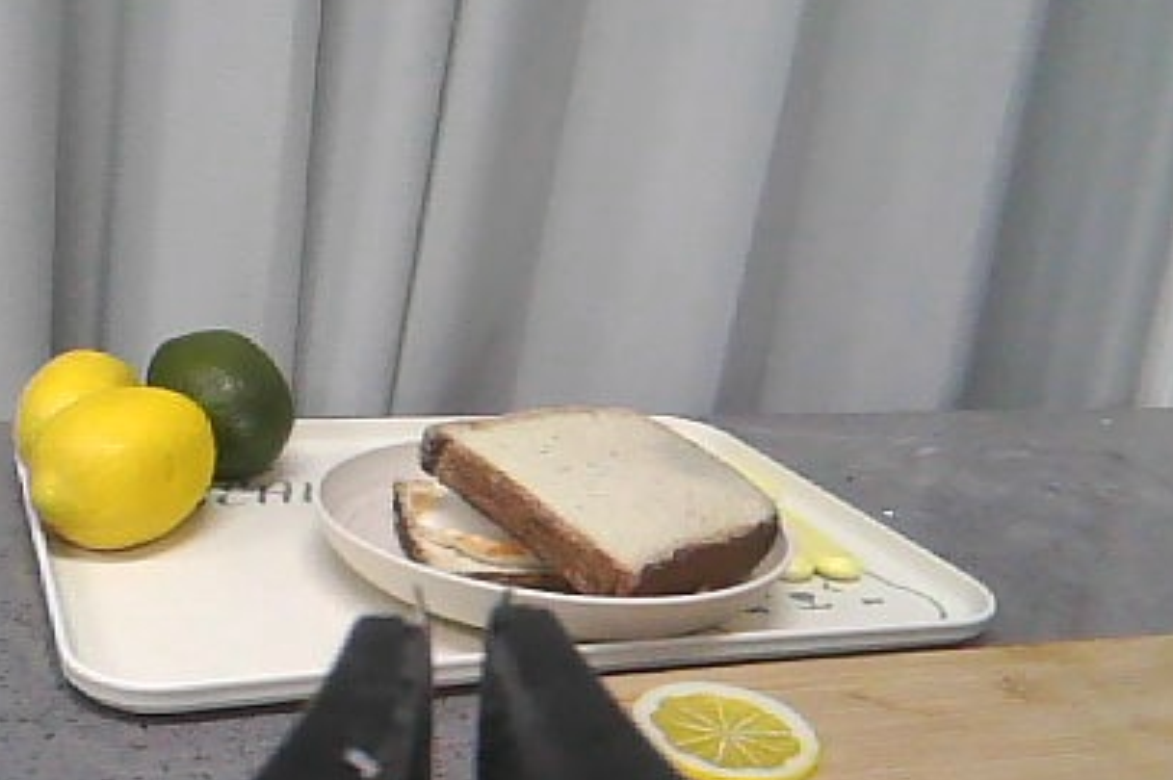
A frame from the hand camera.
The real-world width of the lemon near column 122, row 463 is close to 7.2 centimetres.
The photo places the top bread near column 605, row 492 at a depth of 54.1 centimetres.
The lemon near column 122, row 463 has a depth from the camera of 54.3 centimetres.
